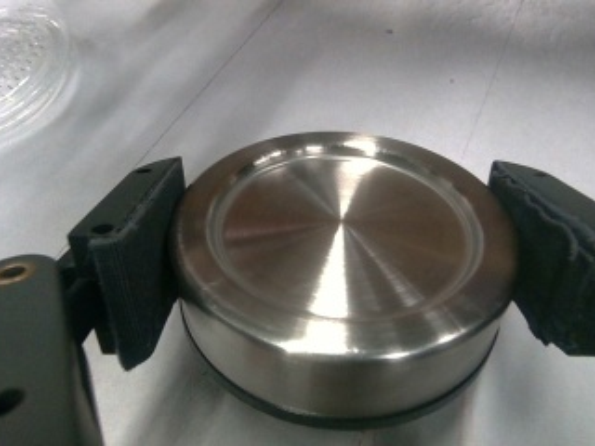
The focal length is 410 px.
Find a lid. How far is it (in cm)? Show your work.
Location: (344, 255)
Edges: (176, 235), (513, 254)
Size in the image = √((513 - 176)² + (254 - 235)²) = 338 px
True size ≈ 6.6 cm
Depth = focal length × true size / size in the image = 410 × 6.6 / 338 = 8.0 cm
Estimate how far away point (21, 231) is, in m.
0.116
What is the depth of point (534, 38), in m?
0.171
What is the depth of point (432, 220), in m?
0.085
